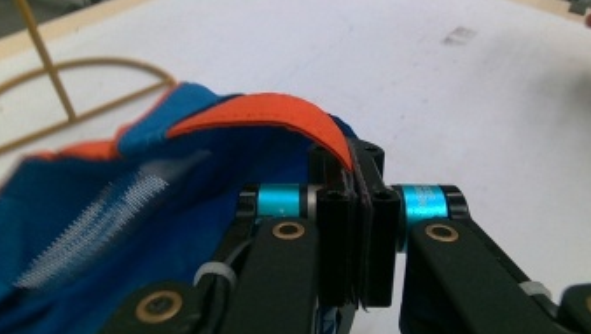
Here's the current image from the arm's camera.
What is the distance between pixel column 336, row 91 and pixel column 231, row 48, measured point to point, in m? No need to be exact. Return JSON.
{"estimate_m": 0.11}
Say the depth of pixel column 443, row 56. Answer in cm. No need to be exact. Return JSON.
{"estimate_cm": 37}
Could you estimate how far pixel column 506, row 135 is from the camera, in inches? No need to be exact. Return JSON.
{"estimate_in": 12}
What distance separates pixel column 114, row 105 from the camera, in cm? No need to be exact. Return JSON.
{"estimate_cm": 29}
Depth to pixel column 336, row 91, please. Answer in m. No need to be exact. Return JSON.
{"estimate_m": 0.32}
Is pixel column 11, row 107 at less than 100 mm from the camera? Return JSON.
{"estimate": false}
